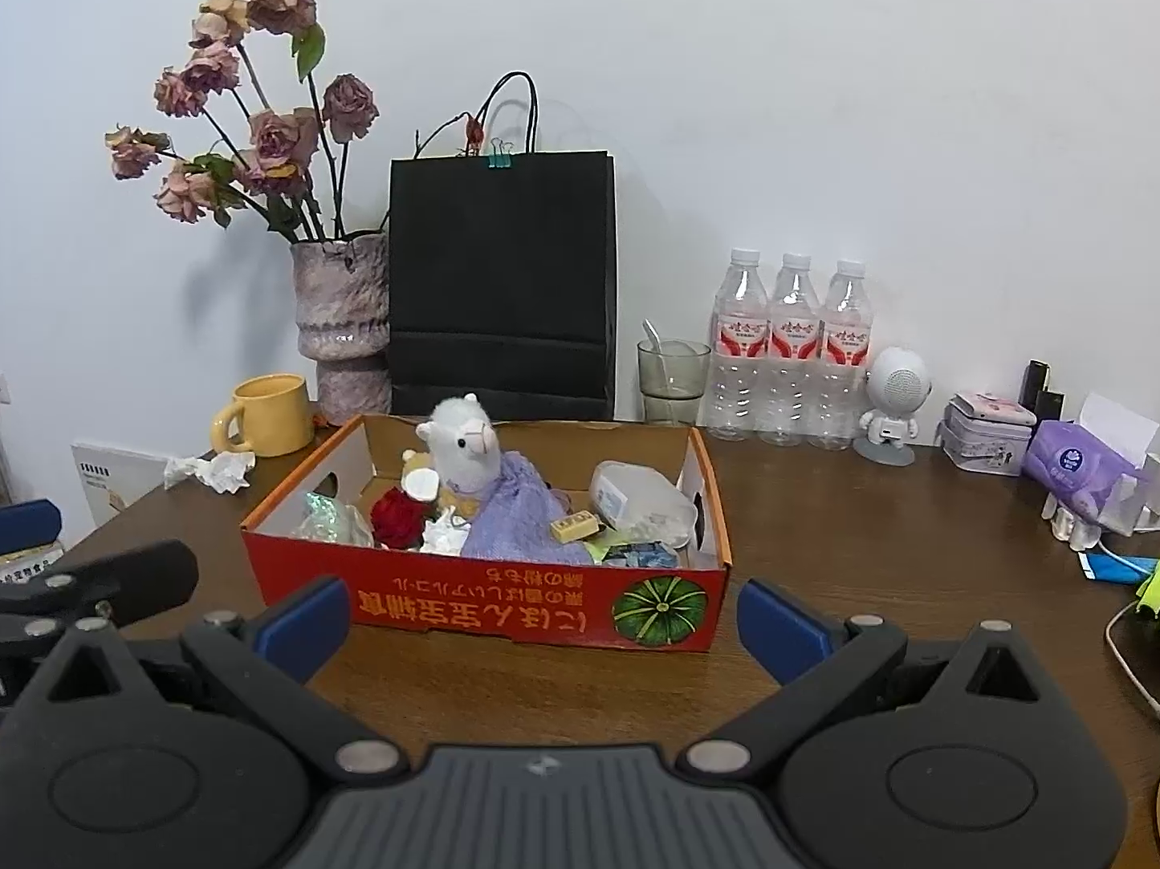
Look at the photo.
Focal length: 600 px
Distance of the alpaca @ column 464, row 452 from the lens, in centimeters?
Somewhere near 45.0 centimeters.

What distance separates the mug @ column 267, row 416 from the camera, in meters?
About 0.643 meters.

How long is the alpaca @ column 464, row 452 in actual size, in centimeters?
About 8.2 centimeters, I think.

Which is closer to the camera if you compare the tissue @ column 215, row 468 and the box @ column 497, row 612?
Pretty sure it's the box.

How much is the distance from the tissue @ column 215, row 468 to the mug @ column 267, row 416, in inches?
Estimated: 3.5 inches.

